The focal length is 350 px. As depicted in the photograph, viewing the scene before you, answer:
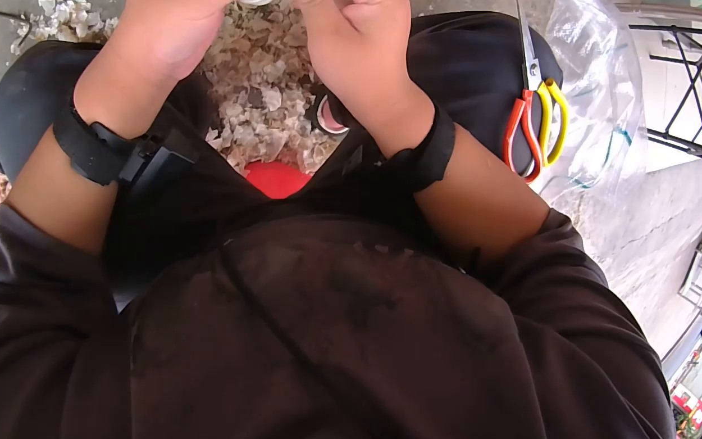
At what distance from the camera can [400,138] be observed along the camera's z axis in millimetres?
245

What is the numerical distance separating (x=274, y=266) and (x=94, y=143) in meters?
0.141

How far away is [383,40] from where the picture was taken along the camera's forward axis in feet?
0.624

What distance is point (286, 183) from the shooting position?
682 millimetres

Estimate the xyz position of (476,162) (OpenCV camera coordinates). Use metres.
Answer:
(0.101, -0.044, 0.261)

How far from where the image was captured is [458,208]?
266mm

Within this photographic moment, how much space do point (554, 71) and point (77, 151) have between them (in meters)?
0.413

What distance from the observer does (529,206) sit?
27.7 centimetres

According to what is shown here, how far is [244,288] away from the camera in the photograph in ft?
0.671

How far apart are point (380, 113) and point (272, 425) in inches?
7.80

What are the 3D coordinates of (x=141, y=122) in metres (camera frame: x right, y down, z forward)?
(-0.133, -0.059, 0.184)

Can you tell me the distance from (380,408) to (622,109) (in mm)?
462

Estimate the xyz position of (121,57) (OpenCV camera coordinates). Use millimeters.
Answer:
(-127, -87, 145)

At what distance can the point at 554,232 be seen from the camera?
0.275 m

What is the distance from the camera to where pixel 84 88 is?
0.149 metres

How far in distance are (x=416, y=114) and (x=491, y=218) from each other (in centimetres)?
10.4

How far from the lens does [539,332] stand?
18.4 cm
